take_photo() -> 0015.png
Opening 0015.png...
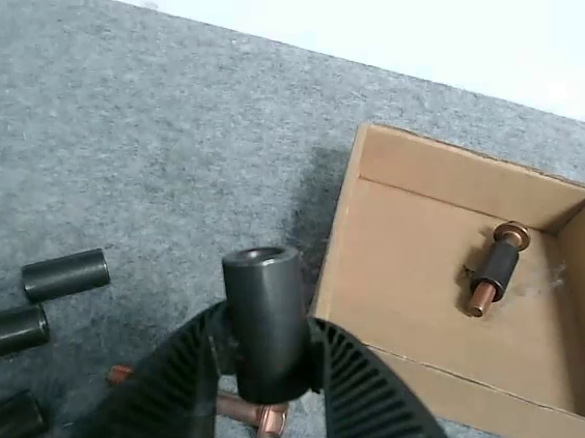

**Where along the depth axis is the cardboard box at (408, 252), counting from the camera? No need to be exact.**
Roughly 0.27 meters.

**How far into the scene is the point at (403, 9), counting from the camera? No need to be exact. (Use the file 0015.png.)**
It's 0.40 meters away.

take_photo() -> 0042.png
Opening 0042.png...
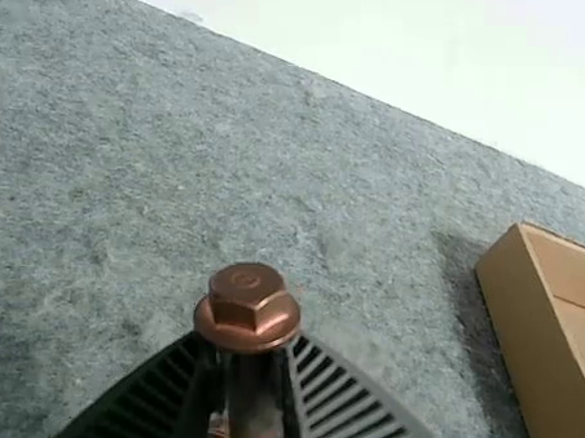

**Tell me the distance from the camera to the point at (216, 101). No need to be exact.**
Close to 0.36 meters.

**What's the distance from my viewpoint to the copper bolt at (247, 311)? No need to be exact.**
I'd say 0.10 meters.

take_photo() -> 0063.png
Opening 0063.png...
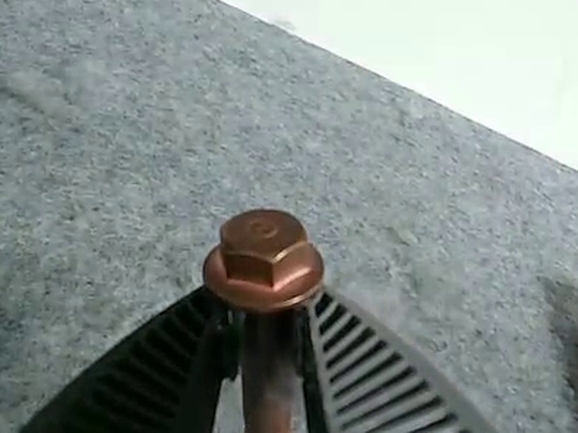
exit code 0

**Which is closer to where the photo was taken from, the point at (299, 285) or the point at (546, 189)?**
The point at (299, 285), I think.

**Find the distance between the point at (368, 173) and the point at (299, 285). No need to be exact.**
Roughly 0.26 meters.

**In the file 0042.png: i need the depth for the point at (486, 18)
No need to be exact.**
Depth: 0.44 meters.

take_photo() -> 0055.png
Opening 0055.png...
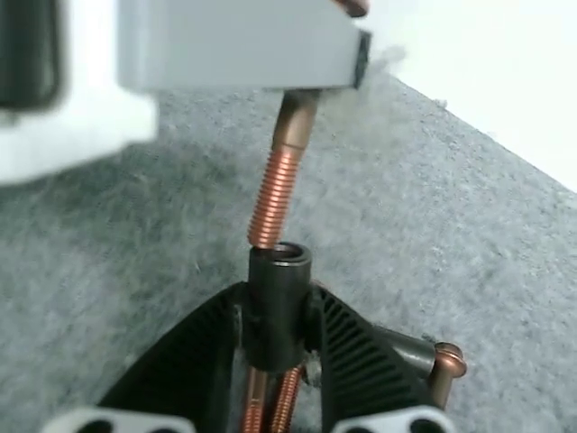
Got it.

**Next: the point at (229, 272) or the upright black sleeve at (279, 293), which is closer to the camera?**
The upright black sleeve at (279, 293), it seems.

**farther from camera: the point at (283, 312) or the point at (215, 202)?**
The point at (215, 202) lies farther out.

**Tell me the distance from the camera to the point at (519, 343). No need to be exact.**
The point at (519, 343) sits about 0.23 meters away.

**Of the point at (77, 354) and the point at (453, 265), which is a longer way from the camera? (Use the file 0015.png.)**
Looks like the point at (453, 265).

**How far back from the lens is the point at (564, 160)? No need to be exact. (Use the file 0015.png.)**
0.38 meters, roughly.

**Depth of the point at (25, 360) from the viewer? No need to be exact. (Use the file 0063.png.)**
It's roughly 0.20 meters from the lens.

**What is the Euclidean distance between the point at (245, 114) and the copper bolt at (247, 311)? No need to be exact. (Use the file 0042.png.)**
Best guess: 0.28 meters.

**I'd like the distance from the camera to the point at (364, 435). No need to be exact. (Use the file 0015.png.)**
Around 0.08 meters.

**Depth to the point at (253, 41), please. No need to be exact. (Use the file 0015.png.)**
0.42 meters.

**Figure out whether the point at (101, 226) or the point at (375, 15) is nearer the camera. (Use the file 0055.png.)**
The point at (101, 226), I think.

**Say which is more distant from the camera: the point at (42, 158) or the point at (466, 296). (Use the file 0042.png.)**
The point at (466, 296), I'd say.

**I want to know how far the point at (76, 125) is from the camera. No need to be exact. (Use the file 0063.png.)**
That's 0.29 meters.

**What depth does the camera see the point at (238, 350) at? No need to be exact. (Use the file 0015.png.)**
It's about 0.11 meters away.

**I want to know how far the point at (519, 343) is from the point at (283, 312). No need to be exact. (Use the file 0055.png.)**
Just about 0.18 meters.

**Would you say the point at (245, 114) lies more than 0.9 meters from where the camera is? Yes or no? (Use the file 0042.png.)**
No

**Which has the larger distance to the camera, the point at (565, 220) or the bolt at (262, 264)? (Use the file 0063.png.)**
That would be the point at (565, 220).

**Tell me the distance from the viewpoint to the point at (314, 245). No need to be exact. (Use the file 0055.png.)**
It's about 0.24 meters away.

